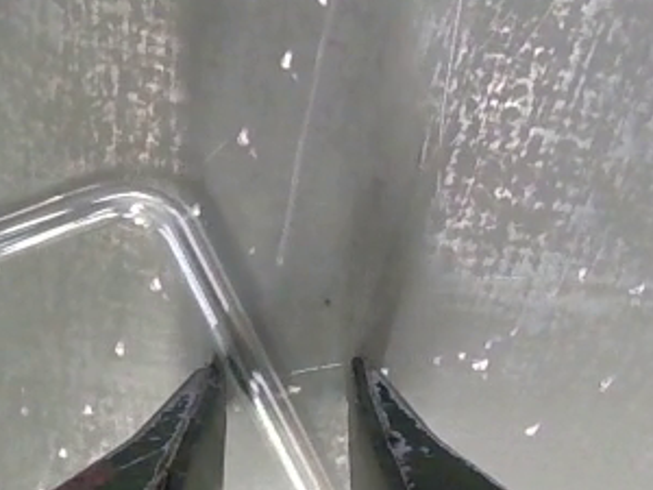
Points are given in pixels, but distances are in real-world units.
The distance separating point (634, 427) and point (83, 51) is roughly 115 mm.
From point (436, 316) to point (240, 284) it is 33 mm.
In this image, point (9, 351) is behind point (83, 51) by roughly 24 mm.
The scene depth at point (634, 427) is 156 mm.
